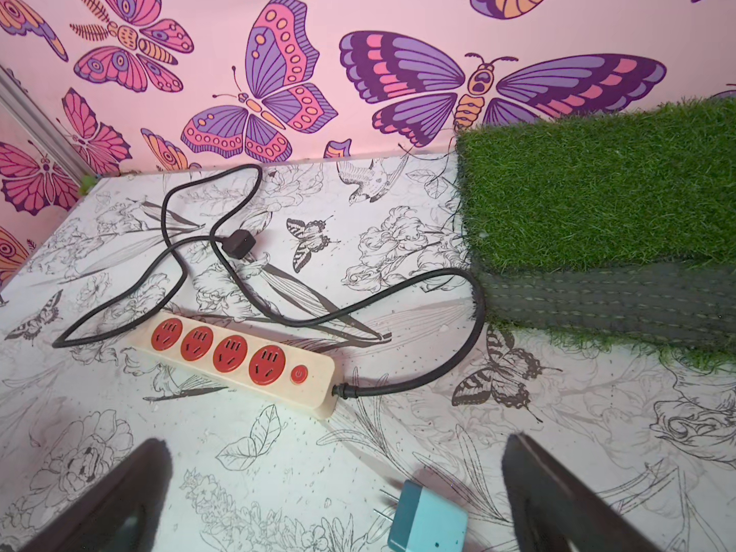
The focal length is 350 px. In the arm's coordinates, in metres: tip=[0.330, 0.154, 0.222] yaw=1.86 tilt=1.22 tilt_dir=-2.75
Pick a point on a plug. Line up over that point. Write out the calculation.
Plug: pixel (426, 537)
Spot straight below the gripper: (413, 543)
Error right in the image ~ 0.009 m
Error up in the image ~ 0.003 m
Image right, in the arm's axes = (cos(yaw), sin(yaw)) = (cos(1.86), sin(1.86)) = (-0.285, 0.958)
Image up, in the arm's axes = (-sin(yaw), cos(yaw)) = (-0.958, -0.285)
Move = error right * image right + error up * image up = 0.009 * (-0.285, 0.958) + 0.003 * (-0.958, -0.285) = (-0.005, 0.008) m
Target = tip + move = (0.330, 0.154) + (-0.005, 0.008) = (0.325, 0.162) m
Length of the move = sqrt((-0.005)**2 + 0.008**2) = 0.009 m
Lined up before the move (within 0.02 m)? 0.009 < 0.02, so yes
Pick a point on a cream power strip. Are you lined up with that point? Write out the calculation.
Cream power strip: pixel (290, 375)
Spot straight below the gripper: (413, 543)
Error right in the image ~ -0.095 m
Error up in the image ~ 0.116 m
Image right, in the arm's axes = (cos(yaw), sin(yaw)) = (cos(1.86), sin(1.86)) = (-0.285, 0.958)
Image up, in the arm's axes = (-sin(yaw), cos(yaw)) = (-0.958, -0.285)
Move = error right * image right + error up * image up = -0.095 * (-0.285, 0.958) + 0.116 * (-0.958, -0.285) = (-0.084, -0.124) m
Target = tip + move = (0.330, 0.154) + (-0.084, -0.124) = (0.246, 0.030) m
Length of the move = sqrt((-0.084)**2 + (-0.124)**2) = 0.150 m
Lined up (within 0.02 m)? 0.150 >= 0.02, so no
